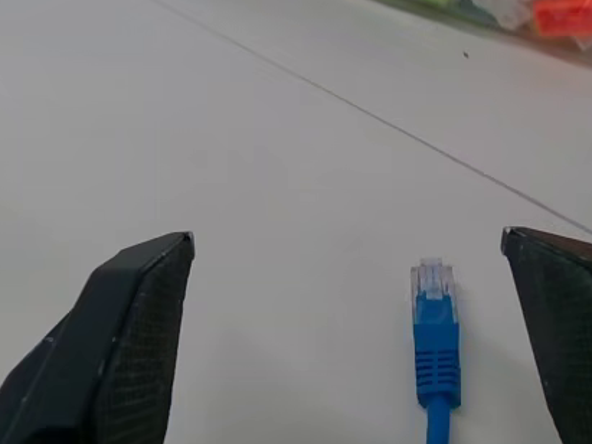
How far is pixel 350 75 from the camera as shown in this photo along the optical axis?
9.34 inches

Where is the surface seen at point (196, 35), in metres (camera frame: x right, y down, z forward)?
(-0.046, -0.086, 0.258)

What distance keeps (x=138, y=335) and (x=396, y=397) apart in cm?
8.2

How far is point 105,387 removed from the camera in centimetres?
6.2

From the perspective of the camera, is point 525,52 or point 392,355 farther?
point 525,52

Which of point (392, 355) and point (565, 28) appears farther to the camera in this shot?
point (565, 28)

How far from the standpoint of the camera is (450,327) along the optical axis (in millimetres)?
142

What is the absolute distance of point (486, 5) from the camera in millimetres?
247

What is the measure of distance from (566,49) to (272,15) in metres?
0.137

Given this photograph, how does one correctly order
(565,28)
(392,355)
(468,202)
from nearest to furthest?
(392,355)
(468,202)
(565,28)

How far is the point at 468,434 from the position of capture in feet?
0.426

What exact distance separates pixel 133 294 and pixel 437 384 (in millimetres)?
86

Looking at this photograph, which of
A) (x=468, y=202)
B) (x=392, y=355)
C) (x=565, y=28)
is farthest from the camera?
(x=565, y=28)

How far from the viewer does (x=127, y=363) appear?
0.222ft

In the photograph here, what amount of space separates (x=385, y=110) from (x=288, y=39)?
0.066 metres

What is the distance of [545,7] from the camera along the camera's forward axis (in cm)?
23.2

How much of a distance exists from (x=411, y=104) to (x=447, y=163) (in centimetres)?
3.6

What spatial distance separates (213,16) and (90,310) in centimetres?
22.8

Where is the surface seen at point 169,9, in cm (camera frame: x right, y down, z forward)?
(-6.2, -10.5, 27.4)

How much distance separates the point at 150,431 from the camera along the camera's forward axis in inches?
2.95

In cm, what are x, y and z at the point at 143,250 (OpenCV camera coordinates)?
(-2.4, 0.4, 9.0)

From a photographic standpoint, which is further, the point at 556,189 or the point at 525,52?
the point at 525,52

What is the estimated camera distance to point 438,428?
12.7 centimetres
